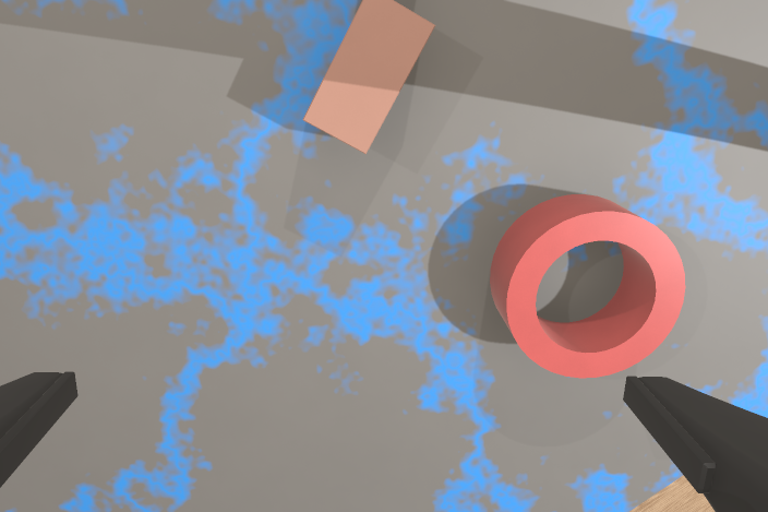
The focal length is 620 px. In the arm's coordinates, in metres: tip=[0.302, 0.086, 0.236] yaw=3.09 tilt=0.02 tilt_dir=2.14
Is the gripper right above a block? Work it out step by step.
Block: pixel (368, 72)
Where the gripper would land: (348, 150)
Gap right in the image ~ 0.010 m
Gap up in the image ~ 0.050 m
Image right, in the arm's axes = (cos(yaw), sin(yaw)) = (cos(3.09), sin(3.09)) = (-0.999, 0.052)
Image up, in the arm's axes = (-sin(yaw), cos(yaw)) = (-0.052, -0.999)
Move = gap right * image right + gap up * image up = 0.010 * (-0.999, 0.052) + 0.050 * (-0.052, -0.999) = (-0.013, -0.049) m
New position = tip + move = (0.302, 0.086) + (-0.013, -0.049) = (0.289, 0.037) m
Length of the move = sqrt((-0.013)**2 + (-0.049)**2) = 0.051 m
Lined up (within 0.02 m)? 0.051 >= 0.02, so no
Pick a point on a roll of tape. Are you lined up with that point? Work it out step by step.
Roll of tape: pixel (622, 317)
Where the gripper would land: (348, 150)
Gap right in the image ~ 0.187 m
Gap up in the image ~ -0.108 m
Image right, in the arm's axes = (cos(yaw), sin(yaw)) = (cos(3.09), sin(3.09)) = (-0.999, 0.052)
Image up, in the arm's axes = (-sin(yaw), cos(yaw)) = (-0.052, -0.999)
Move = gap right * image right + gap up * image up = 0.187 * (-0.999, 0.052) + (-0.108) * (-0.052, -0.999) = (-0.181, 0.118) m
New position = tip + move = (0.302, 0.086) + (-0.181, 0.118) = (0.121, 0.204) m
Length of the move = sqrt((-0.181)**2 + 0.118**2) = 0.216 m
Lined up (within 0.02 m)? 0.216 >= 0.02, so no
